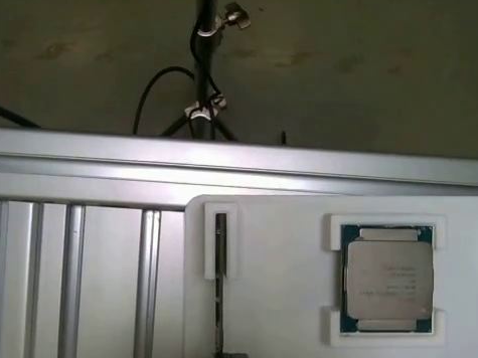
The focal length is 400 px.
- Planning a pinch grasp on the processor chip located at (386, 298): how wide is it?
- Looks like 4.3 cm.
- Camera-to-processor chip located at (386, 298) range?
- It's roughly 18.9 cm from the lens.
